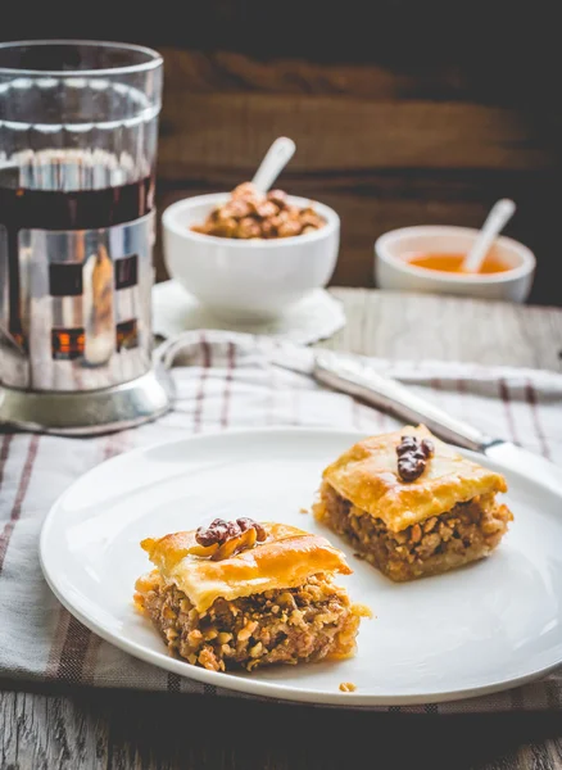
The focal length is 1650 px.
1. What's the distance to the white saucer at (284,327) from the camera position?
40.1 inches
2. What's the straight distance from the white bowl of nuts at (250,249) over to the white saucer at (284,327)?
2.5 inches
3. Camera-to-small white bowl of honey at (447,261) range?
45.3 inches
4. I want to know how far the white bowl of nuts at (250,249) is from the camera.
38.5 inches
5. How far away does point (207,256) sit from the point where this was shot?
38.8 inches
6. what is distance between the small white bowl of honey at (447,261) and point (34,655)
21.1 inches
7. Has point (34,655) got more than 50 inches of space between it and the camera? Yes or no?
no
